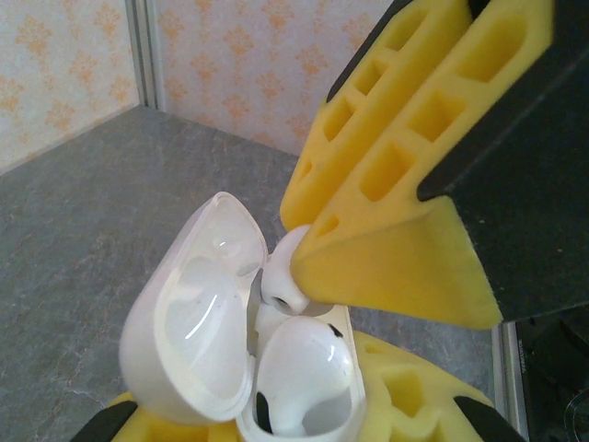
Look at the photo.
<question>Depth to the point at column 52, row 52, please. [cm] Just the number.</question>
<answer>55.8</answer>
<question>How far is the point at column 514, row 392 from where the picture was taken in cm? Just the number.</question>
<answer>37.8</answer>
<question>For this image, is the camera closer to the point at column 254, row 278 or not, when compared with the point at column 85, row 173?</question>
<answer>Yes</answer>
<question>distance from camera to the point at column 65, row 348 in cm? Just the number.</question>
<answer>35.2</answer>
